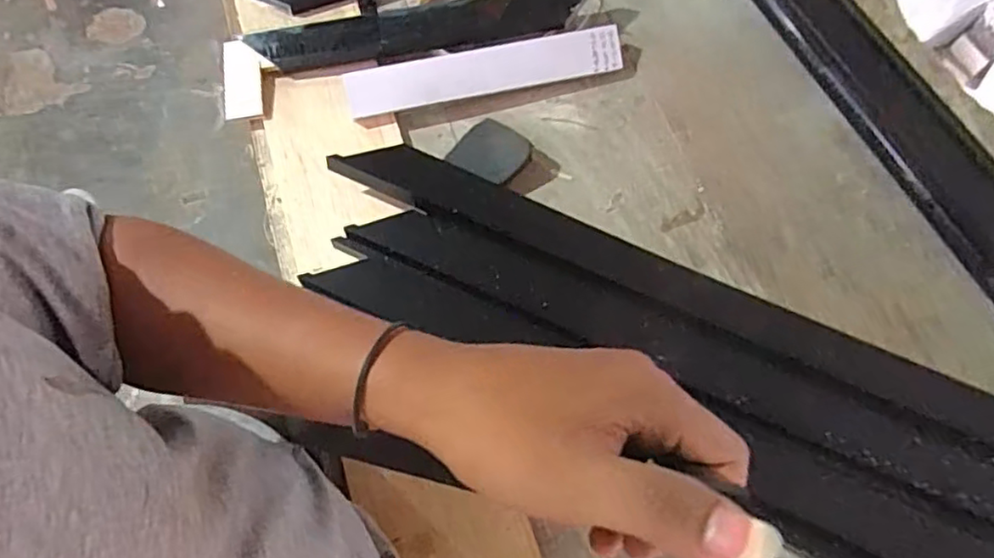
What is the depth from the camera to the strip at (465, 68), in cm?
63.4
